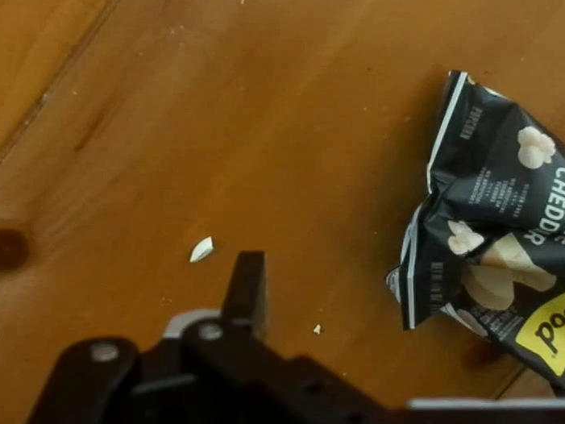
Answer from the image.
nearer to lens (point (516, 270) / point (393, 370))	point (516, 270)
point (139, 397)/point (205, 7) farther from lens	point (205, 7)
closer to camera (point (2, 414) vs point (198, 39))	point (198, 39)
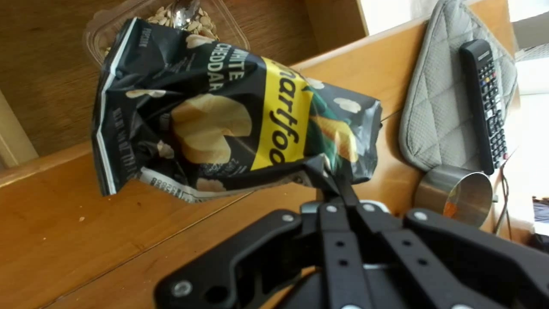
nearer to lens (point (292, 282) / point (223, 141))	point (292, 282)
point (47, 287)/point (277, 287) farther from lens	point (47, 287)
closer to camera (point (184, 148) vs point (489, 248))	point (489, 248)
